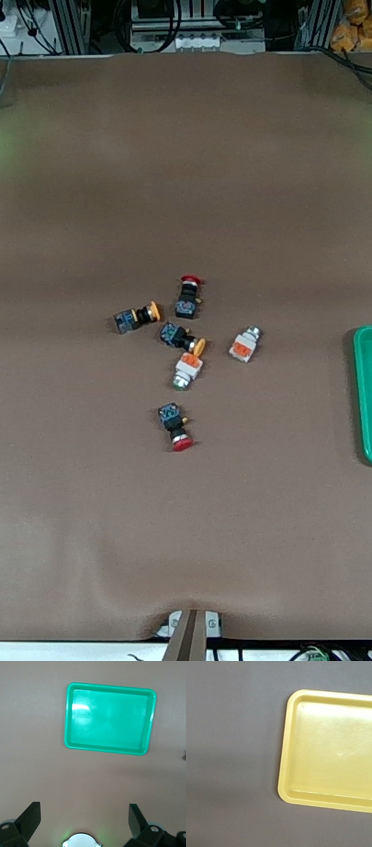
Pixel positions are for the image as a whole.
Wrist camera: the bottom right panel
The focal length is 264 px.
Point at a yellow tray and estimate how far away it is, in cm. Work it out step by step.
Pixel: (360, 754)
Edge pixels: (352, 810), (366, 695)
Size in the image = sqrt((366 - 352)**2 + (810 - 695)**2) = 116 px
Actual size ~ 26.5 cm
Depth = focal length * actual size / size in the image = 264 * 26.5 / 116 = 60.3 cm
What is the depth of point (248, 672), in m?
0.61
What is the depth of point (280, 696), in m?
0.61
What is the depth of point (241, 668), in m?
0.61
